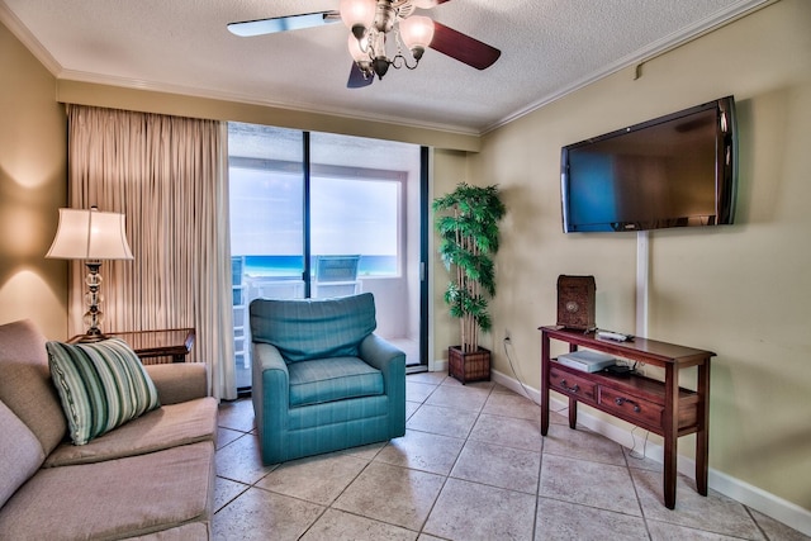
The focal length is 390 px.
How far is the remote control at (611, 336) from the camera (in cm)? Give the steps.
Edge pixels: (596, 334), (631, 339)
Actual size across the line of sight ≈ 20.7 cm
Size in pixels = √((631 − 596)² + (339 − 334)²) = 35 px
Depth = focal length × actual size ÷ size in pixels = 390 × 20.7 ÷ 35 = 230.7 cm
